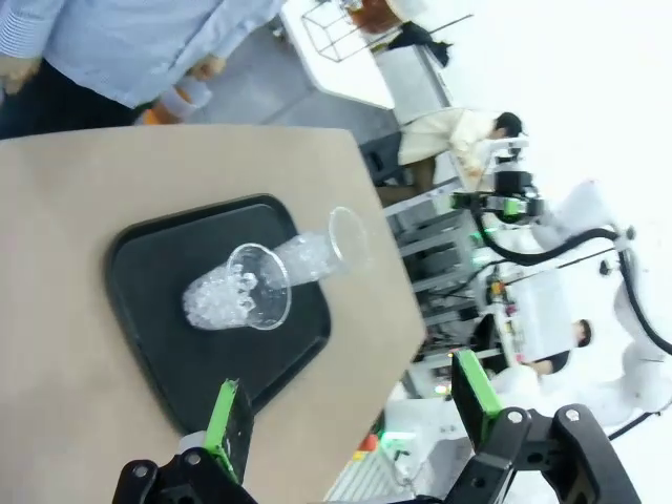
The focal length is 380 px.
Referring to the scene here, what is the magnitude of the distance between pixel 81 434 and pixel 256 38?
8.765 ft

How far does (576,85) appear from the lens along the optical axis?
287.2 centimetres

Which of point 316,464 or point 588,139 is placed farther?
point 588,139

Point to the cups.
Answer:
[236,294]

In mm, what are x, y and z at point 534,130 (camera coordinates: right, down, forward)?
(1886, -1413, 3257)

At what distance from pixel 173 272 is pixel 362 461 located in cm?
65.1

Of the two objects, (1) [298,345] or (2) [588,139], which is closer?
(1) [298,345]

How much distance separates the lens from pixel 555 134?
10.360 feet

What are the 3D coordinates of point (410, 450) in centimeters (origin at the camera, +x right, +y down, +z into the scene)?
(16.7, 45.6, 88.9)

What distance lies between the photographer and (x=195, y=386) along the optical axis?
0.406 m

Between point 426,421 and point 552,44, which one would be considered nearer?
point 426,421

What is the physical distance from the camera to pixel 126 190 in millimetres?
386

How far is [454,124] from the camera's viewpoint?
2142 mm

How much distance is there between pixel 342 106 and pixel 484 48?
1668 millimetres

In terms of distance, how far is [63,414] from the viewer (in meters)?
0.270

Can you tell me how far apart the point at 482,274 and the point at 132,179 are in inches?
95.81

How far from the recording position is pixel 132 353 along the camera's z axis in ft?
1.150

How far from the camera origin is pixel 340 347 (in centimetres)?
67.0
